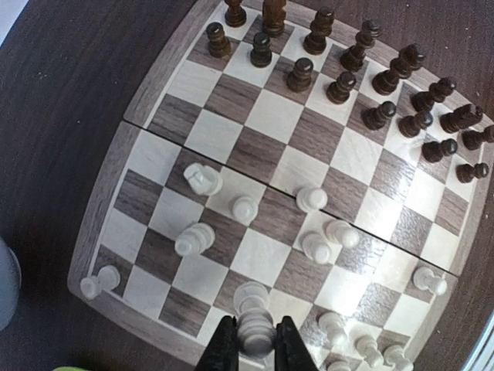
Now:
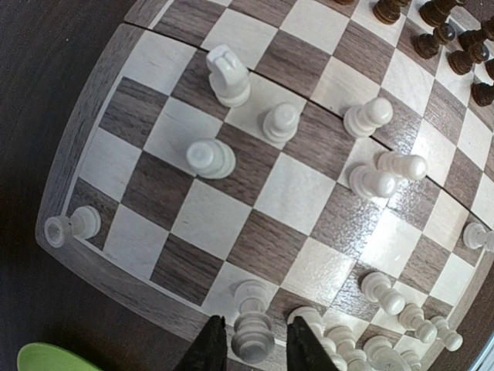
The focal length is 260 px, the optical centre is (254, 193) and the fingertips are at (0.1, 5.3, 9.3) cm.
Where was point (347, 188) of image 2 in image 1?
[301, 251]
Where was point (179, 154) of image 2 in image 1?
[174, 230]
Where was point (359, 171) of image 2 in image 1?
[307, 240]
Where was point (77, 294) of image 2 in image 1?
[100, 328]
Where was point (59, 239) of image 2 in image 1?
[91, 293]
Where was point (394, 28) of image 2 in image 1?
[345, 106]
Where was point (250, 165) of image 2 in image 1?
[226, 238]
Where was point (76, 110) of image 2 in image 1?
[94, 192]
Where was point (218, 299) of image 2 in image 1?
[208, 333]
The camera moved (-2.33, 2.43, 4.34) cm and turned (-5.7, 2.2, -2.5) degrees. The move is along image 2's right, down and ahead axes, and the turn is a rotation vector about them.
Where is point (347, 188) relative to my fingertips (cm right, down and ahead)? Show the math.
In image 1: (301, 251)
Lens distortion: small
Without the rotation = (301, 251) rotated by (5.7, -2.2, 2.5) degrees = (288, 226)
Parallax in x = 288 − 347 = -59 px
Pixels from centre = 288 − 254 = 34 px
Depth = (focal length × move right − pixels from centre × move ahead) ÷ parallax = (260 × (-2.33) − 34 × 4.34) ÷ (-59) = (-605.8 − 147.56) ÷ (-59) = -753.36 ÷ (-59) = 12.8 cm
Right of the camera ≈ 4.8 cm
Down from the camera ≈ -0.2 cm
From the fingertips = (right, down, depth) − fingertips = (4.8, -0.2, 12.8) − (0.1, 5.3, 9.3) = (4.7, -5.5, 3.5) cm
Is that point where the fingertips would close? no
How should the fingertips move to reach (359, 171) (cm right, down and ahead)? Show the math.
In image 1: (307, 240)
Lens distortion: small
Without the rotation = (307, 240) rotated by (5.7, -2.2, 2.5) degrees = (295, 215)
Parallax in x = 295 − 359 = -64 px
Pixels from centre = 295 − 254 = 41 px
Depth = (focal length × move right − pixels from centre × move ahead) ÷ parallax = (260 × (-2.33) − 41 × 4.34) ÷ (-64) = (-605.8 − 177.94) ÷ (-64) = -783.74 ÷ (-64) = 12.2 cm
Right of the camera ≈ 5.2 cm
Down from the camera ≈ -1.1 cm
From the fingertips = (right, down, depth) − fingertips = (5.2, -1.1, 12.2) − (0.1, 5.3, 9.3) = (5.1, -6.4, 2.9) cm
Is that point where the fingertips would close? no
